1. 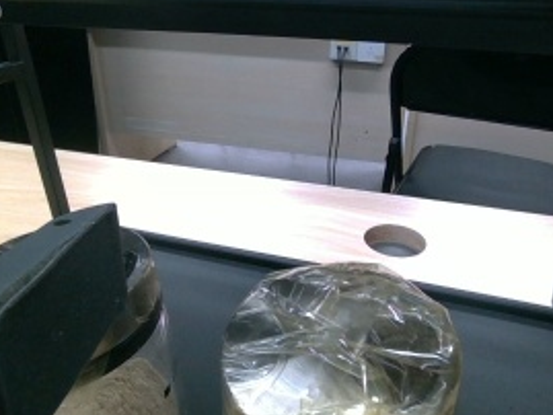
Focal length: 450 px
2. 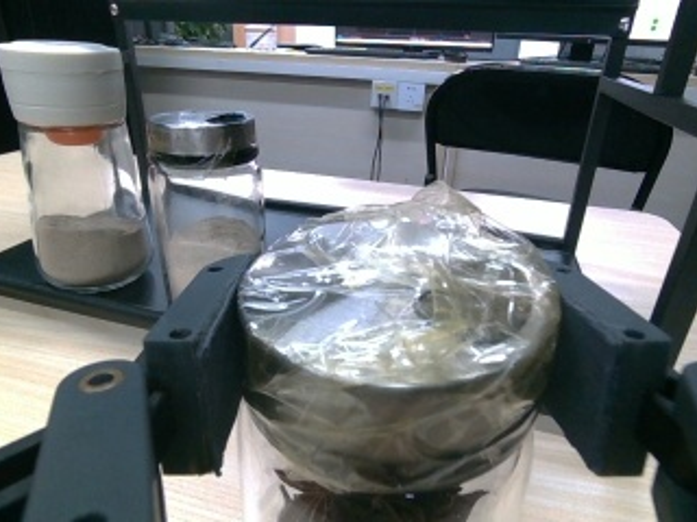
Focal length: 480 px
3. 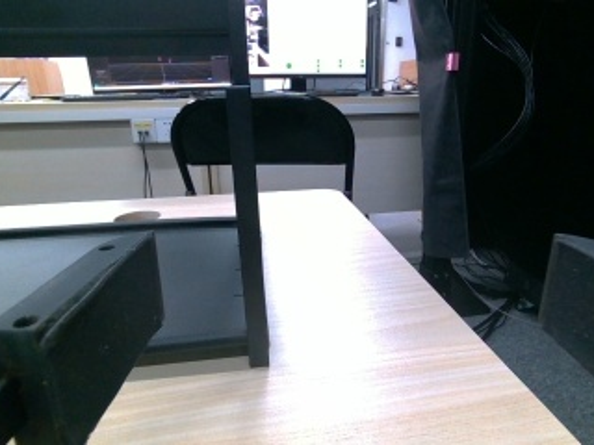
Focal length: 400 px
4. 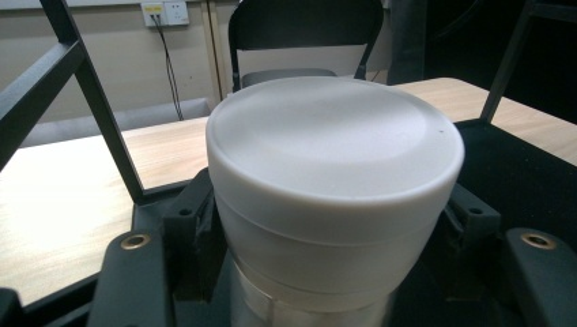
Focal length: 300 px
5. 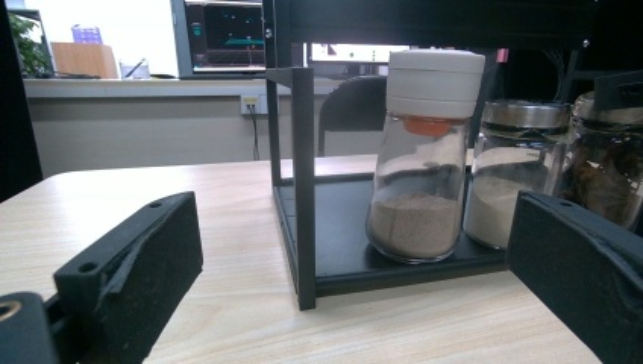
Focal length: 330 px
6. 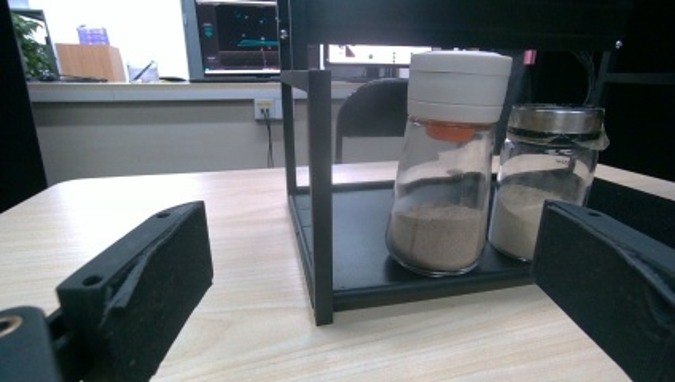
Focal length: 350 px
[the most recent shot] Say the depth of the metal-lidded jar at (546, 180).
The metal-lidded jar at (546, 180) appears at a camera distance of 25.8 cm.
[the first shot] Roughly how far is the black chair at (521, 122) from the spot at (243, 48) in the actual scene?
The estimated distance from the spot at (243, 48) to the black chair at (521, 122) is 97.4 cm.
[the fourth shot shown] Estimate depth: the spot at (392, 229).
The spot at (392, 229) appears at a camera distance of 5.7 cm.
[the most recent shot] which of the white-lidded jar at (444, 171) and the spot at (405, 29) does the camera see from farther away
Given the white-lidded jar at (444, 171) and the spot at (405, 29), the farther one from the lens is the spot at (405, 29).
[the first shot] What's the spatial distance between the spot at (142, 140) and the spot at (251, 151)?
The distance separating the spot at (142, 140) and the spot at (251, 151) is roughly 44.1 cm.
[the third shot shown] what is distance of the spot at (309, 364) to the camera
In camera coordinates, the spot at (309, 364) has a depth of 18.9 cm.
